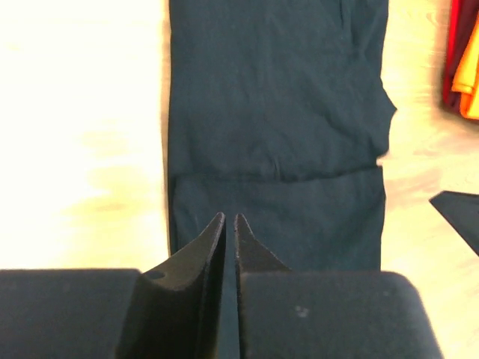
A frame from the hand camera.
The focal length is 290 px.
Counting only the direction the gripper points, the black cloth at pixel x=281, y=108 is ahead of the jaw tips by 16.5 cm.
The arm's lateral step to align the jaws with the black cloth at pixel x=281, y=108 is 4.7 cm to the right.
